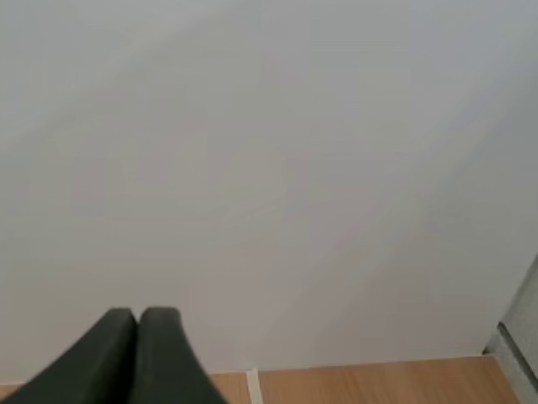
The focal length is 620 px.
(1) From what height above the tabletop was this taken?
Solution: 54 cm
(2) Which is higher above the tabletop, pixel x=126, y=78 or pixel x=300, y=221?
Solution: pixel x=126, y=78
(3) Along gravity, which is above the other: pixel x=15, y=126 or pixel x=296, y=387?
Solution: pixel x=15, y=126
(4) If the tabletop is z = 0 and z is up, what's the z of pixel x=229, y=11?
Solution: 39 cm
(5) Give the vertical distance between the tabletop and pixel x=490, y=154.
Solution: 27 cm
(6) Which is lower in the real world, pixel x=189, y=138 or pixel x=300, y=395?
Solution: pixel x=300, y=395
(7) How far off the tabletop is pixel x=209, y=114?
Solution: 31 cm
